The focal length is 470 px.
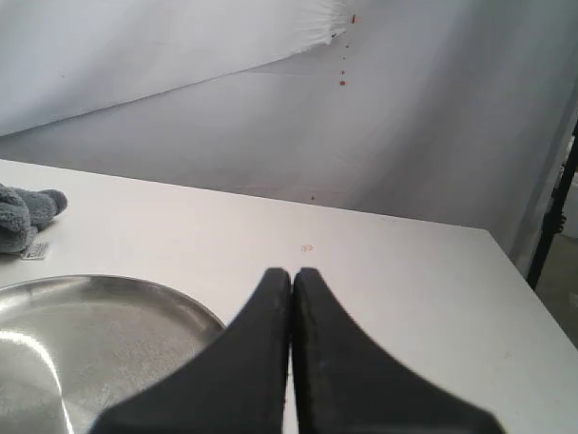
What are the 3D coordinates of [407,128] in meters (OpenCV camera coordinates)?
(0.242, -0.182, 0.953)

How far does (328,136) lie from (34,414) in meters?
0.745

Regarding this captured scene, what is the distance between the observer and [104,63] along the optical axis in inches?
34.74

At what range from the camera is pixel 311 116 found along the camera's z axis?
94.2 cm

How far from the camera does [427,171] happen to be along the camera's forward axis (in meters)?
0.992

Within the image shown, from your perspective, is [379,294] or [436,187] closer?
[379,294]

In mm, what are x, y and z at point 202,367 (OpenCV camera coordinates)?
(-13, 22, 71)

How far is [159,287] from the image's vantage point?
441 mm

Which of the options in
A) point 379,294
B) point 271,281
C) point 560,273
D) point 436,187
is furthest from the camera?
point 560,273

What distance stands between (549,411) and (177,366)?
315 millimetres

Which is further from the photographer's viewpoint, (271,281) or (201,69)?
(201,69)

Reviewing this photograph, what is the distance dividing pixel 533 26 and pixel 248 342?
0.993 metres

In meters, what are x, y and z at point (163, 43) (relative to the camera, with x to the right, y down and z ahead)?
(-0.235, -0.327, 0.872)

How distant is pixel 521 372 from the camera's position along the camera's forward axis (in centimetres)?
44.8

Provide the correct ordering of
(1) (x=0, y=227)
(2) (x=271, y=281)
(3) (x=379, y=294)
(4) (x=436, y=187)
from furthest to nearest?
(4) (x=436, y=187), (3) (x=379, y=294), (1) (x=0, y=227), (2) (x=271, y=281)

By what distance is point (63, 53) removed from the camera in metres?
0.872

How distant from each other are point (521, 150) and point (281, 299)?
3.305 feet

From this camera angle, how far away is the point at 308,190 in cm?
101.0

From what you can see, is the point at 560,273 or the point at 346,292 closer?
the point at 346,292

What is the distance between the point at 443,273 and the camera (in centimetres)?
58.2

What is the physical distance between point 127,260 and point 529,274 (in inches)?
34.28

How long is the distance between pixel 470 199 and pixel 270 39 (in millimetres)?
539

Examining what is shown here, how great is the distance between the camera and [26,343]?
38.2 cm
